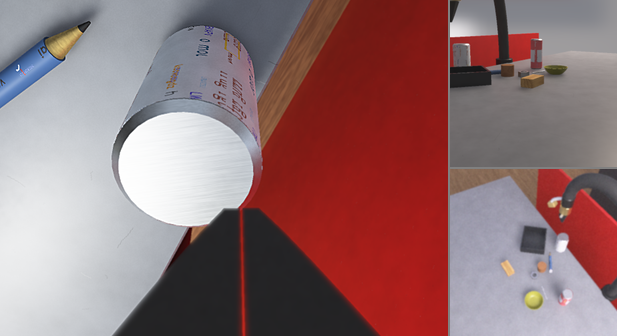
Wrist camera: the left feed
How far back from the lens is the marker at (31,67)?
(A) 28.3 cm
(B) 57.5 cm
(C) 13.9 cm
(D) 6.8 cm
A
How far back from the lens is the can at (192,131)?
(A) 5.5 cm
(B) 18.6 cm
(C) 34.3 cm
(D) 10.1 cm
B
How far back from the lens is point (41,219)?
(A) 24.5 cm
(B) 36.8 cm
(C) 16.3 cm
B
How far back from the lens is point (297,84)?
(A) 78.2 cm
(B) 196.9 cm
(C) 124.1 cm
C
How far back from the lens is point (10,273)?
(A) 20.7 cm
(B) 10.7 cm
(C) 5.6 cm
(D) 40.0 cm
D
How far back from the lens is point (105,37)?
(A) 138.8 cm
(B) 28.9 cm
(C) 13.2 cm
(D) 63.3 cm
B
